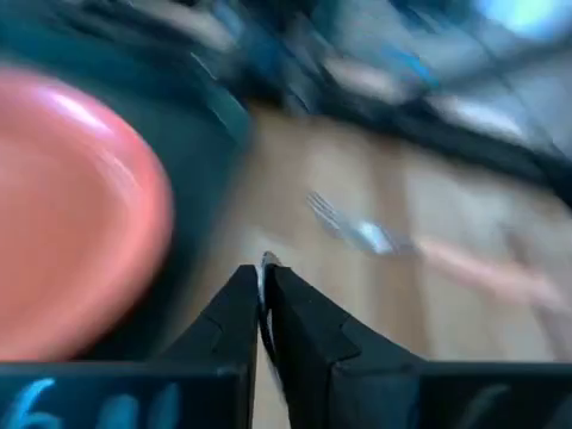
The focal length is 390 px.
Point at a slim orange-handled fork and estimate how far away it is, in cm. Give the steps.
Position in the image: (521, 285)
Edge pixels: (315, 212), (564, 300)
Size in pixels = sqrt((564 - 315)^2 + (300 - 212)^2) = 264 px
Actual size: about 21.1 cm
Distance from the camera = focal length * actual size / size in pixels = 390 * 21.1 / 264 = 31.2 cm
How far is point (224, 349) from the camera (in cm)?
6.1
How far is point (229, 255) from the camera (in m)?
0.266
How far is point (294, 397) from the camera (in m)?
0.079
